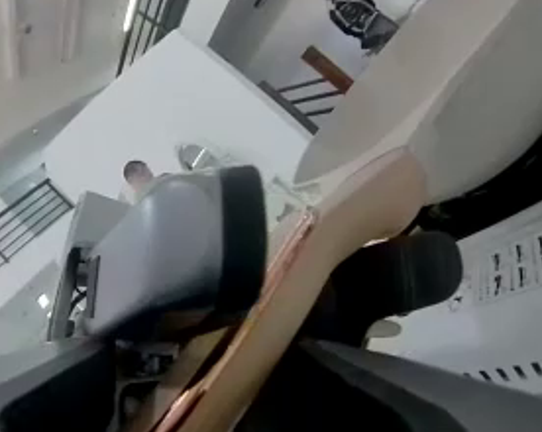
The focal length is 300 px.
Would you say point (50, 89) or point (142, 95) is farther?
point (50, 89)

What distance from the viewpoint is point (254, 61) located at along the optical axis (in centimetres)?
431.7

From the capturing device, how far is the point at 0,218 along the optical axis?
12.421ft

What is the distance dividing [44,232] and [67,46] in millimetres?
4493

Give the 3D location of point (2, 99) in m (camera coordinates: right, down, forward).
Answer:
(-5.609, -2.513, 4.392)

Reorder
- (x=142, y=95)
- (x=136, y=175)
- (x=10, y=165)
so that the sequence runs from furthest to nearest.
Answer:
(x=10, y=165)
(x=142, y=95)
(x=136, y=175)

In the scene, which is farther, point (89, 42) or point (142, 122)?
point (89, 42)

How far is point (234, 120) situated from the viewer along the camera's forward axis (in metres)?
2.168

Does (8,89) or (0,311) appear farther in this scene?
(8,89)

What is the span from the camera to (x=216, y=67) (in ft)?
6.371

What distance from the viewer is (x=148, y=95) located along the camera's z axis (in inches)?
90.19

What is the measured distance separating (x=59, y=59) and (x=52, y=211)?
399.7cm

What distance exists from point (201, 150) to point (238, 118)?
50.7 centimetres

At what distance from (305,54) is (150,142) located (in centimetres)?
191.9

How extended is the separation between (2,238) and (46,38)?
4.412 metres

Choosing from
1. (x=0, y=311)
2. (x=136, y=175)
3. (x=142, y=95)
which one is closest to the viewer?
(x=136, y=175)

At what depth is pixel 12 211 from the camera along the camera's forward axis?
3968 millimetres

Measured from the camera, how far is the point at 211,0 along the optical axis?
2.919 meters

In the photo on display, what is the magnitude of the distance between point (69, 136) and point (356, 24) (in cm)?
389.8

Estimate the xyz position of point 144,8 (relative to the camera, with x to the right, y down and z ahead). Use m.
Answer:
(-1.713, -3.049, 3.462)

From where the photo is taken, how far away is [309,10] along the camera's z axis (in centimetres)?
356.3

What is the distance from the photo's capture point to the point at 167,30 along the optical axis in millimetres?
3638

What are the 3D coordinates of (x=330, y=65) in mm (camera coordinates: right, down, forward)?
(691, -1582, 3009)
